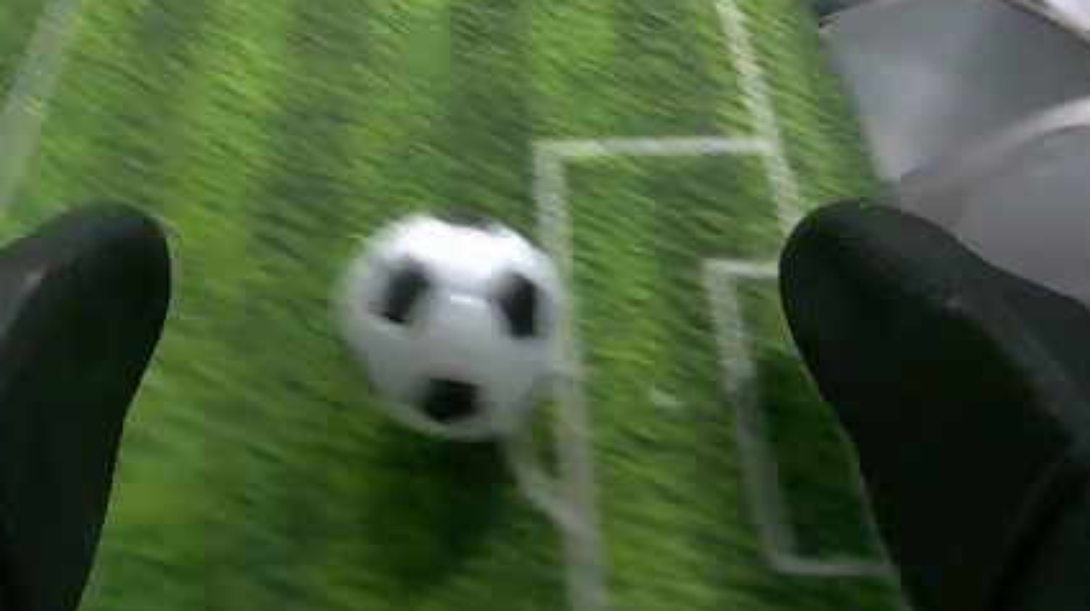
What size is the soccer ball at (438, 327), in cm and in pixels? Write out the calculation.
True size ≈ 2.3 cm
Endpoints: (341, 319), (556, 337)
Size in the image = √((556 - 341)² + (337 - 319)²) = 216 px
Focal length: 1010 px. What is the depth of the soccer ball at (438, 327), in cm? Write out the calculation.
Distance from the camera = focal length × true size / size in the image = 1010 × 2.3 / 216 = 10.8 cm
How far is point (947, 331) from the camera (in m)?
0.075
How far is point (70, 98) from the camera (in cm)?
16.7
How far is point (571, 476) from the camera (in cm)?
11.1
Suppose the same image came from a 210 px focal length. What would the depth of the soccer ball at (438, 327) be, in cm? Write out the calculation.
Distance from the camera = focal length × true size / size in the image = 210 × 2.3 / 216 = 2.2 cm
